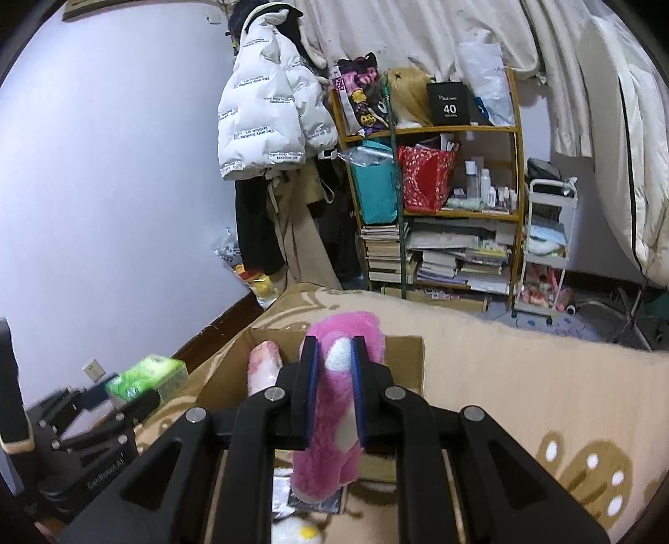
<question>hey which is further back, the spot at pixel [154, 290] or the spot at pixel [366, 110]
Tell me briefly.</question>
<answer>Probably the spot at pixel [154, 290].</answer>
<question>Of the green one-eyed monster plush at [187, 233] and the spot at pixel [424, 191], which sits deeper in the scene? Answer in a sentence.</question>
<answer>I can't find the green one-eyed monster plush in this picture.</answer>
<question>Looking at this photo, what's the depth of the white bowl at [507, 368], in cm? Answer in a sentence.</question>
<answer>I don't see any white bowl in this image.</answer>
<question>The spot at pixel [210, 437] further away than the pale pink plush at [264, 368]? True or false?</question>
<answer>False</answer>
